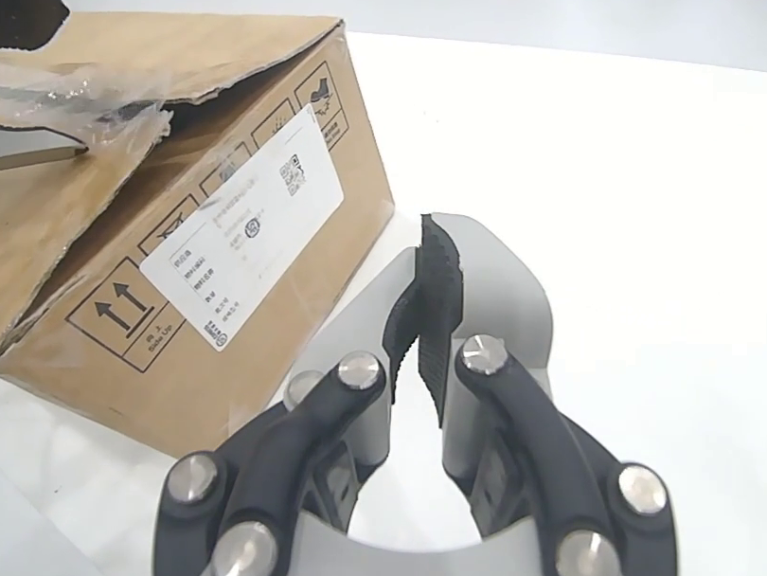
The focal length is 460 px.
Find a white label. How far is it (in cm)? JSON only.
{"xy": [247, 214], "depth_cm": 24.4}
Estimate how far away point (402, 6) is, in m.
2.02
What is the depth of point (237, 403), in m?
0.27
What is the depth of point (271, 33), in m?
0.27
